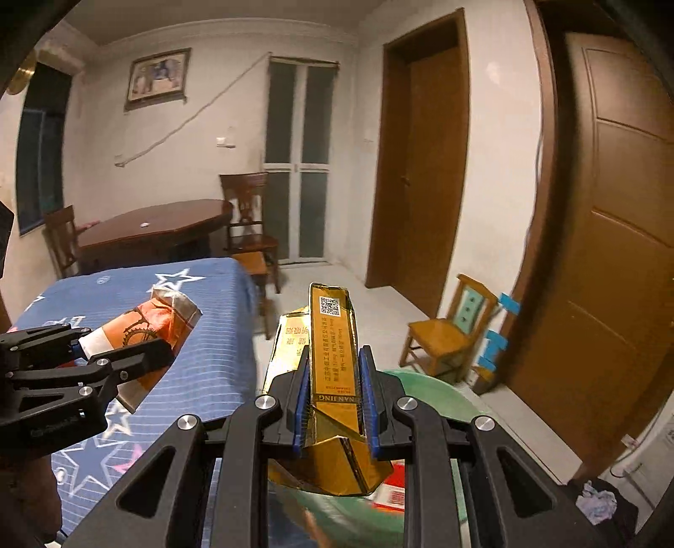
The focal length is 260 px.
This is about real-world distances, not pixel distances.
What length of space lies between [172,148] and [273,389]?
2.46m

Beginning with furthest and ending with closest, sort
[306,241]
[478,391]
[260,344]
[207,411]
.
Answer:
1. [306,241]
2. [260,344]
3. [478,391]
4. [207,411]

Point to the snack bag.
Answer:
(156,325)

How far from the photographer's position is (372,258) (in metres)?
2.23

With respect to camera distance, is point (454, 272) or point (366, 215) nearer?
point (454, 272)

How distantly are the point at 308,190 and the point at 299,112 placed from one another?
2.664 feet

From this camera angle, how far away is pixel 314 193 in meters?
2.48

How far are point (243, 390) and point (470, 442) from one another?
0.33 m

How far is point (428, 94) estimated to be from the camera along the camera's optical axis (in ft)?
4.71

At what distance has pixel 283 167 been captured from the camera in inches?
88.18

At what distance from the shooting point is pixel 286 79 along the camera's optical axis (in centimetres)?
182.3

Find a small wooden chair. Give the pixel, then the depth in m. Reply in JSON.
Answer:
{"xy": [447, 337], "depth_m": 1.223}

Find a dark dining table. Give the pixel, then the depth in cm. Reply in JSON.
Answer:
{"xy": [156, 232], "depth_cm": 98.9}

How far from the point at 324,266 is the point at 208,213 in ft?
5.04

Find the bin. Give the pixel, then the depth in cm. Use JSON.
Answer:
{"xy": [426, 392], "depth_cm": 36.4}

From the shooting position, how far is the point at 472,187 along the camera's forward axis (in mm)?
1121

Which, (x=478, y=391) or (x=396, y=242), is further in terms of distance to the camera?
(x=396, y=242)

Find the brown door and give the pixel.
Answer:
[611,253]

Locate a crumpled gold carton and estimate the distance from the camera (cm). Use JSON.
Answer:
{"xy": [333, 363], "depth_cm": 10.7}

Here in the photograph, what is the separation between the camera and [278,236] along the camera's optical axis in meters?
2.53

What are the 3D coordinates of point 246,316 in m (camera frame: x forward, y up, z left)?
(0.529, -0.071, 0.200)

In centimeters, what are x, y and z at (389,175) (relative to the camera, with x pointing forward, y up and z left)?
(193.3, 87.3, -40.7)

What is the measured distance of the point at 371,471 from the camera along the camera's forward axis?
0.244ft
